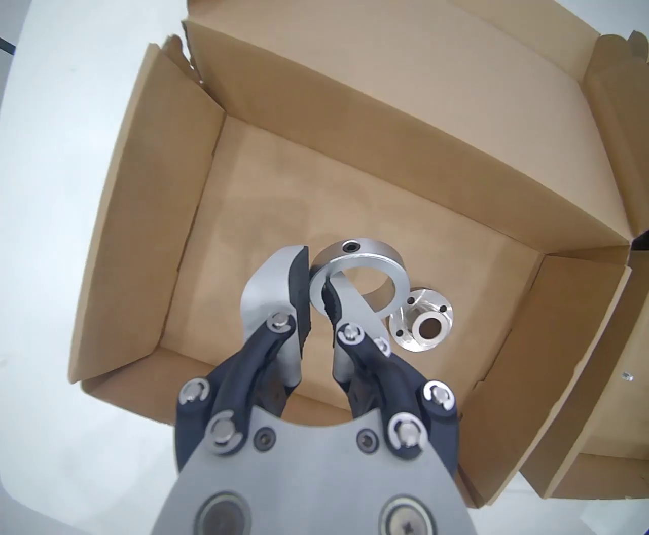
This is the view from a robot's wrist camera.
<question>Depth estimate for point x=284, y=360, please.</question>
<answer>about 8.7 centimeters</answer>
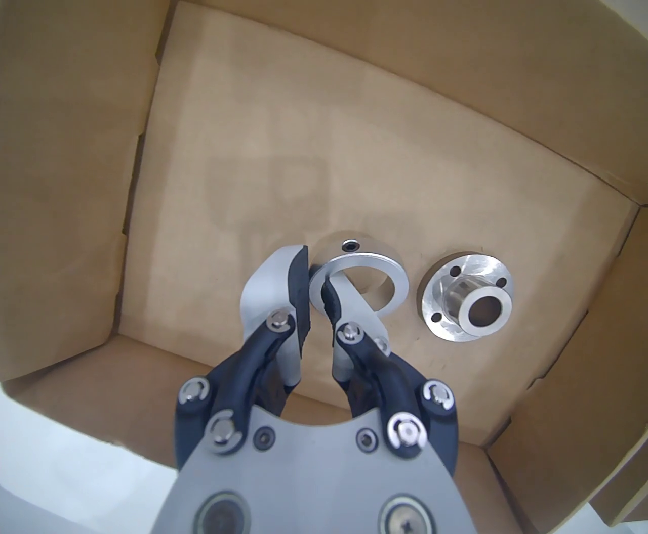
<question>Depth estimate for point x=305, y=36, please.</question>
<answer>about 11.4 centimeters</answer>
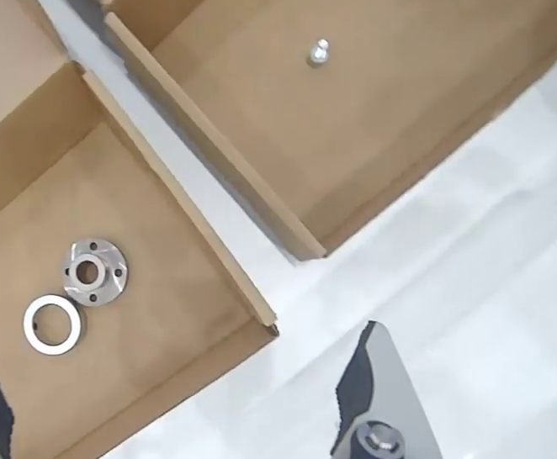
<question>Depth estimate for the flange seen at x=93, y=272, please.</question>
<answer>about 30.3 centimeters</answer>
